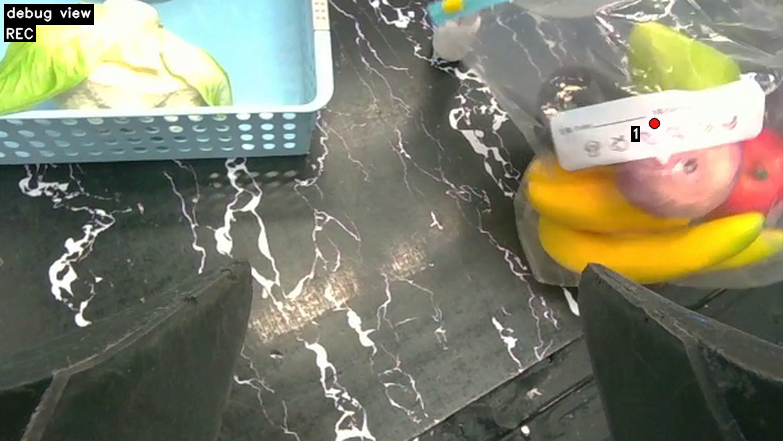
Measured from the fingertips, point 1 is 225 mm away.
